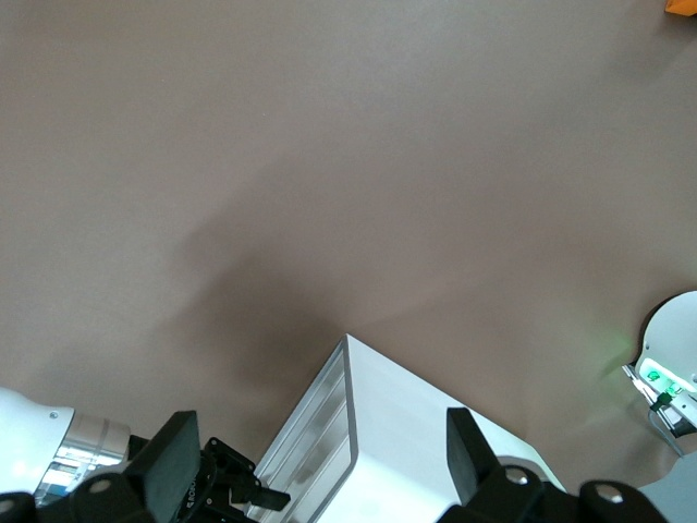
Question: The spot at <124, 496> vs the spot at <137, 223>: is the first one nearer the camera? Answer in JSON.
Answer: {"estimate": true}

Question: camera to the spot at <398, 426> distance pls
I need it in inches. Answer in JSON.
Answer: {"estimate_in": 16.7}

Question: Is the spot at <653, 306> more remote from the camera than the spot at <70, 95>? Answer in JSON.
Answer: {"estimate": true}

Question: What's the distance to the spot at <567, 254> from the camera position (inches)? Answer in JSON.
Answer: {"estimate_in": 23.4}

